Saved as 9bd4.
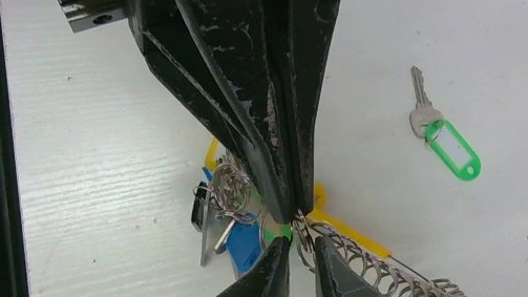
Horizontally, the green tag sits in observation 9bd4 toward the right.
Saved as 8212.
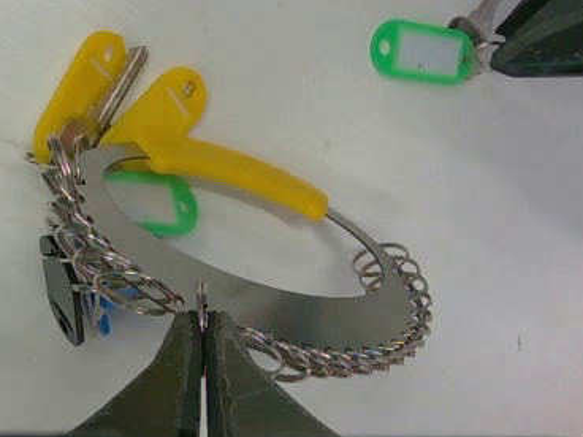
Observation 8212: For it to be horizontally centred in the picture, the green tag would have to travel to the left.
